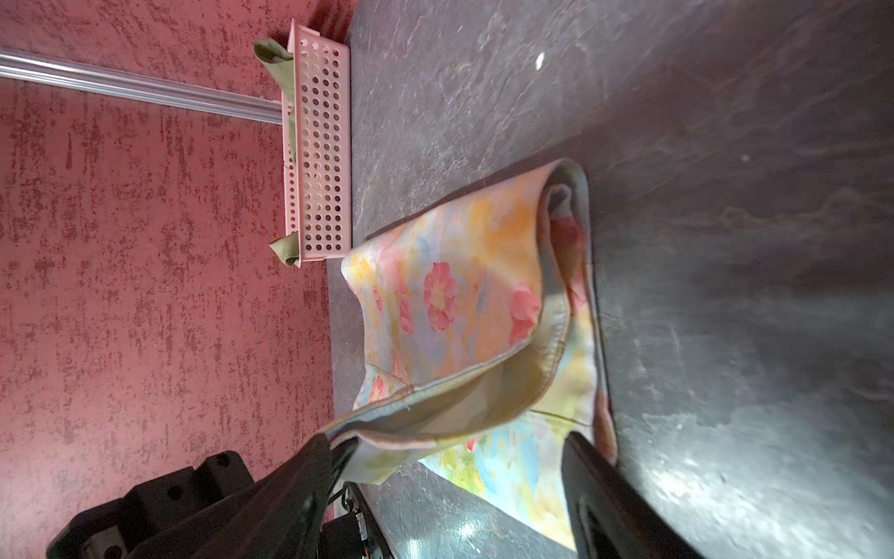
Question: If I'm looking through this camera, how far away is the cloth at column 473, row 284?
A: 0.417 metres
B: 0.859 metres
C: 0.098 metres
D: 0.203 metres
Answer: D

Question: gripper axis vs the cloth at column 473, row 284: inside 0.05 metres?
A: Yes
B: No
Answer: A

